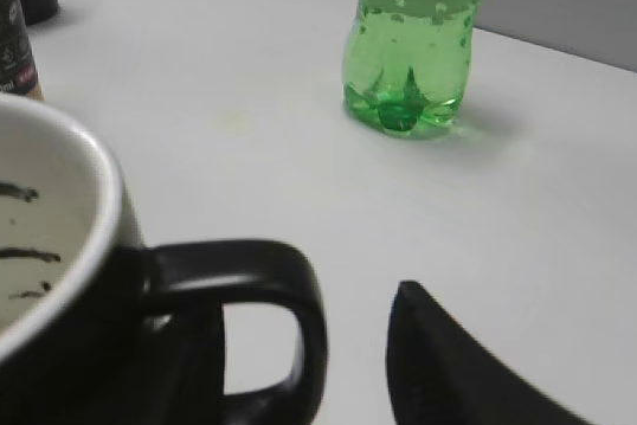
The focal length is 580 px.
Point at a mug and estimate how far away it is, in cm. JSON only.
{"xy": [78, 342], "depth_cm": 7.8}
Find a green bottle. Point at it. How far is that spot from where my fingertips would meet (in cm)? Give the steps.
Where the fingertips would meet: pixel (308, 333), depth: about 12.1 cm
Green bottle: pixel (410, 43), depth: about 25.1 cm
Ahead = object depth - fingertip depth = 25.1 - 12.1 = 13.0 cm
Right of the fingertips: about 4.3 cm
Down from the fingertips: about -9.8 cm
Straight-line distance = sqrt(ahead^2 + right^2 + down^2) = sqrt(13.0^2 + 4.3^2 + (-9.8)^2) = 16.8 cm
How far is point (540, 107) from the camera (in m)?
0.297
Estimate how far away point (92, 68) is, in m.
0.309
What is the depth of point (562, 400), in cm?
16.4
